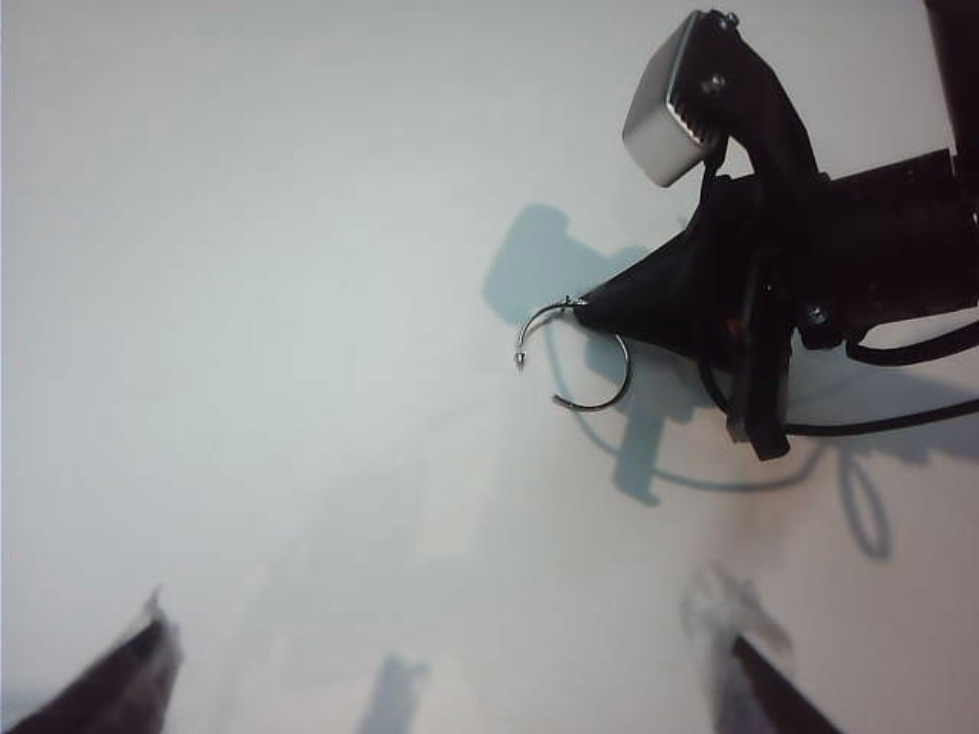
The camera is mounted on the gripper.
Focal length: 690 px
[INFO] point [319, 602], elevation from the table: 0.000 m.
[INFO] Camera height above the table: 0.250 m.
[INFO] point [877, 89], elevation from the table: 0.018 m.
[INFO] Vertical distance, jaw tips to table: 0.151 m.
